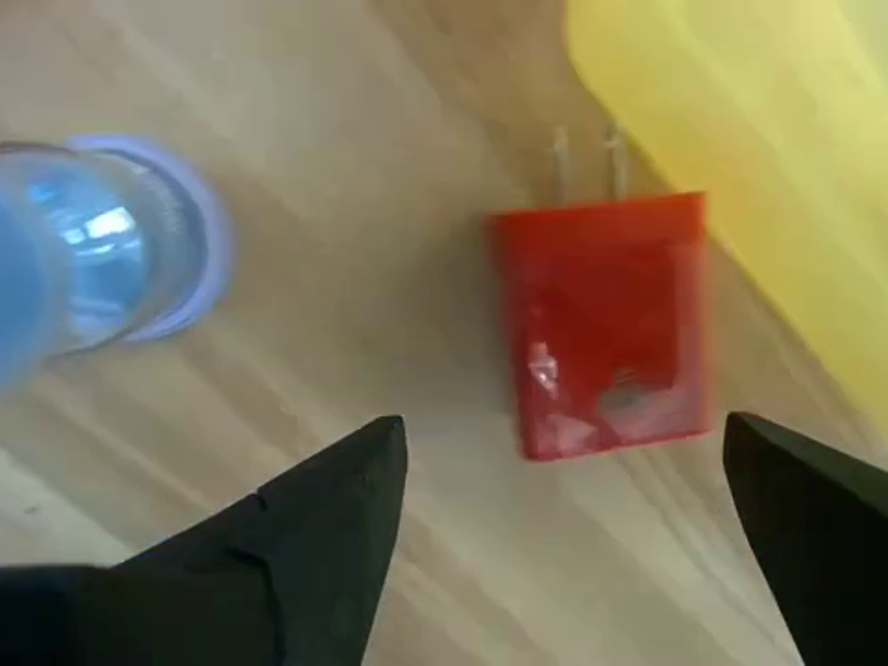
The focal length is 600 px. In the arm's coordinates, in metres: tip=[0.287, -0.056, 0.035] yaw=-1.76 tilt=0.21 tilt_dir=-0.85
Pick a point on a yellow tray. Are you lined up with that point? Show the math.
Yellow tray: pixel (879, 167)
Spot straight below the gripper: (555, 399)
Gap right in the picture: about 0.097 m
Gap up in the picture: about 0.053 m
Picture right, in the arm's axes = (cos(yaw), sin(yaw)) = (cos(-1.76), sin(-1.76)) = (-0.188, -0.982)
Picture up, in the arm's axes = (-sin(yaw), cos(yaw)) = (0.982, -0.188)
Move = gap right * picture right + gap up * picture up = 0.097 * (-0.188, -0.982) + 0.053 * (0.982, -0.188) = (0.034, -0.105) m
New position = tip + move = (0.287, -0.056) + (0.034, -0.105) = (0.321, -0.161) m
Length of the move = sqrt(0.034^2 + (-0.105)^2) = 0.110 m
Lined up (within 0.02 m)? 0.110 >= 0.02, so no
